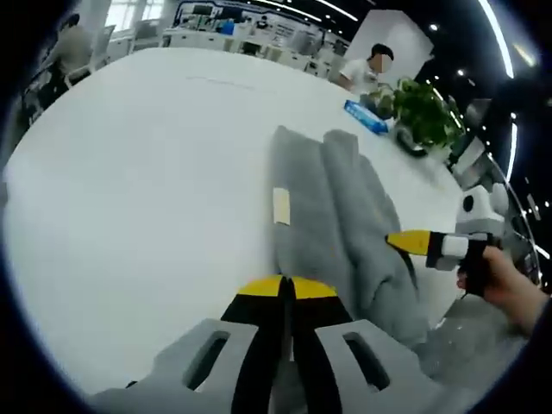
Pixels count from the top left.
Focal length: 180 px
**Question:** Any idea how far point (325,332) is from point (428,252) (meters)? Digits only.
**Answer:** 0.153

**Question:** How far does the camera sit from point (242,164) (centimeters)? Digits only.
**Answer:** 20.7

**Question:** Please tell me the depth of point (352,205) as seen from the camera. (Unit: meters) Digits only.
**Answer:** 0.186

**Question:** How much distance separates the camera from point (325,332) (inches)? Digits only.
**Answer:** 2.2

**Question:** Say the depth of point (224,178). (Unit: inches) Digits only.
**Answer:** 7.2

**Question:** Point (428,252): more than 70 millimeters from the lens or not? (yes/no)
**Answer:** Yes

